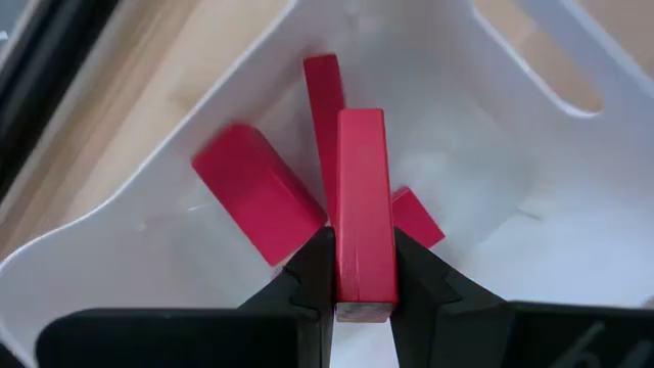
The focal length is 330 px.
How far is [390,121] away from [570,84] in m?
0.088

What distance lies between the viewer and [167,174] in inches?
6.18

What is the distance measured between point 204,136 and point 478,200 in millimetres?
137

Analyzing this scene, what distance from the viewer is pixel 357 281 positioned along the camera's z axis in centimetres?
7.6

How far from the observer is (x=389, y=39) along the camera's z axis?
0.542 feet

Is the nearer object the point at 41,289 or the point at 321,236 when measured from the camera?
the point at 321,236

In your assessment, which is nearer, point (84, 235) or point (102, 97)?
point (84, 235)

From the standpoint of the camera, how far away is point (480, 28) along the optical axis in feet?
0.525

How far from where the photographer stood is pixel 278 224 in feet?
0.493

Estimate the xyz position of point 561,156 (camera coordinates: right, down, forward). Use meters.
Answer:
(0.115, -0.015, 0.162)

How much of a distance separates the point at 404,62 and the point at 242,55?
0.270 feet

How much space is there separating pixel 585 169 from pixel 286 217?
0.148 meters

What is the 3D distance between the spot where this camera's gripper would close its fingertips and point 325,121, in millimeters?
65

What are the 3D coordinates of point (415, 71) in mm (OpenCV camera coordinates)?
(43, -58, 165)

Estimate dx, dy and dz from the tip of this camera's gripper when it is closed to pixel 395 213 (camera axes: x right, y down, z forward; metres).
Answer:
(0.021, -0.007, 0.048)

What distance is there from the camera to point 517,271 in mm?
170

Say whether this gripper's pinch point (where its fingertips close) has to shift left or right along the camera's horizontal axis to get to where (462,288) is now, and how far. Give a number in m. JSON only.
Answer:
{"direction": "right", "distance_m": 0.017}

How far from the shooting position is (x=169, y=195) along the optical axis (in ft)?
0.597

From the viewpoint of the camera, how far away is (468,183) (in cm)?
16.7

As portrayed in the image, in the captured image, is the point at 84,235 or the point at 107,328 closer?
the point at 107,328

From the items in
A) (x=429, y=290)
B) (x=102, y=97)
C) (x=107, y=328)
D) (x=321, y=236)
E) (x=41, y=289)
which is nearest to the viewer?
(x=107, y=328)

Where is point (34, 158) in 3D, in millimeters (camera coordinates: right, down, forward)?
(-175, -17, 194)

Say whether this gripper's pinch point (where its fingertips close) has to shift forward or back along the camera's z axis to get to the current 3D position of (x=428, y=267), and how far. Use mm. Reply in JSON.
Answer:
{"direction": "back", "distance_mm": 33}

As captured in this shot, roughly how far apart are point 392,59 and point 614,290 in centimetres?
16.2

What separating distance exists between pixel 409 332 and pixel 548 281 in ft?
0.444

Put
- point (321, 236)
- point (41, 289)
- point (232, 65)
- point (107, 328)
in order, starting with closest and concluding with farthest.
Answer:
1. point (107, 328)
2. point (321, 236)
3. point (41, 289)
4. point (232, 65)

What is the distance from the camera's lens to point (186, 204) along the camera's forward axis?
185 millimetres
